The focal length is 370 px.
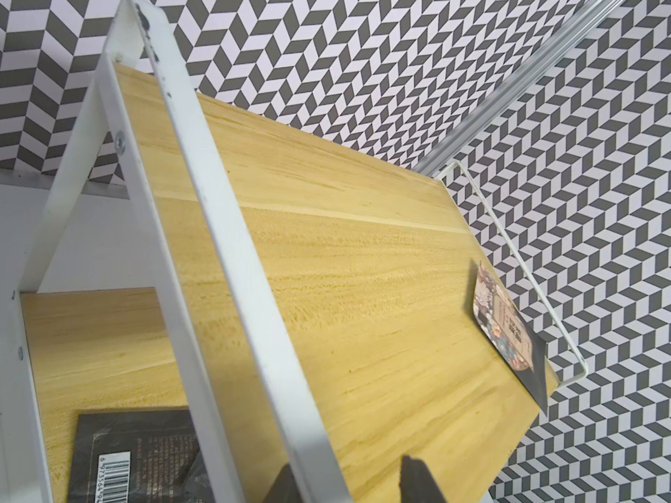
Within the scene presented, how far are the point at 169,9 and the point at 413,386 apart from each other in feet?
1.305

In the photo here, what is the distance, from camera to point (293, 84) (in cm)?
51.3

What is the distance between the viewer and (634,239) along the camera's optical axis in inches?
25.17

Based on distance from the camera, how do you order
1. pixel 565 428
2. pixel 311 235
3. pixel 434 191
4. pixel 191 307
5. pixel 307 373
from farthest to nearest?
1. pixel 565 428
2. pixel 434 191
3. pixel 311 235
4. pixel 307 373
5. pixel 191 307

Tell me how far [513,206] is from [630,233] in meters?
0.194

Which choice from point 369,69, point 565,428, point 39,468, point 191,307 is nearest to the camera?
point 191,307

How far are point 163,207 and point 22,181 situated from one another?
44.7cm

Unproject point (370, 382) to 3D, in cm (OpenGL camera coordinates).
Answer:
(1.4, -4.8, -14.5)

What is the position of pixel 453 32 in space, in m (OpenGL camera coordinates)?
(0.182, 0.315, -0.572)

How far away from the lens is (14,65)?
0.342m

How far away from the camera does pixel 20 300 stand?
0.730 feet

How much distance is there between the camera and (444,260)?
26.4 cm

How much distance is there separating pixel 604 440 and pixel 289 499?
2.694ft

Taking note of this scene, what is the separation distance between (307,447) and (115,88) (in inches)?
4.87

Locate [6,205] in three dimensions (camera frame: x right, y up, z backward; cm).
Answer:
(-35.9, 4.6, -39.7)

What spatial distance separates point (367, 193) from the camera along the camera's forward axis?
9.02 inches

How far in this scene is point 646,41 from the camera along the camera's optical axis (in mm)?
626

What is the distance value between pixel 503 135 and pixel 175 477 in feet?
2.580

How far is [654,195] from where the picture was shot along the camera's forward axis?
622 millimetres

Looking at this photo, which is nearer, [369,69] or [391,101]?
[369,69]

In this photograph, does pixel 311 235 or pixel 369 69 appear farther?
pixel 369 69

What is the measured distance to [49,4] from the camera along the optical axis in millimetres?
319

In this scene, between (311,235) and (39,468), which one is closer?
(311,235)
